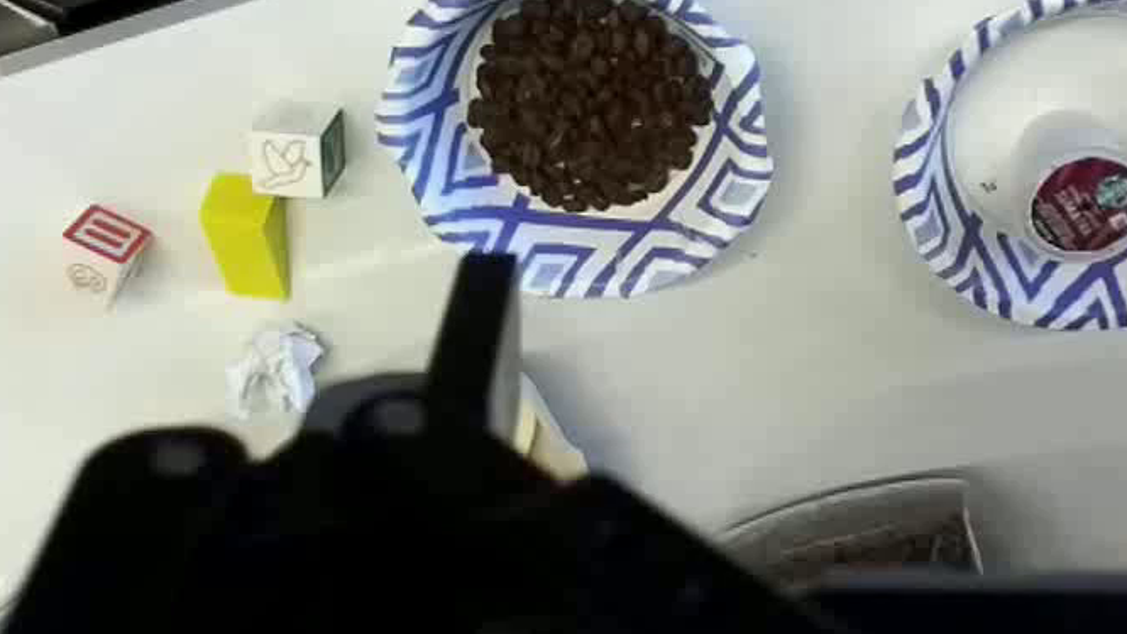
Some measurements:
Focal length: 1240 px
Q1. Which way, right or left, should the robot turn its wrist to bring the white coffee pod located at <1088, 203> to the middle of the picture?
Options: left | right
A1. right

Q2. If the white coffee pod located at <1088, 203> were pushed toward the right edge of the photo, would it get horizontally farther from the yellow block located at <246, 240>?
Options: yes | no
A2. yes

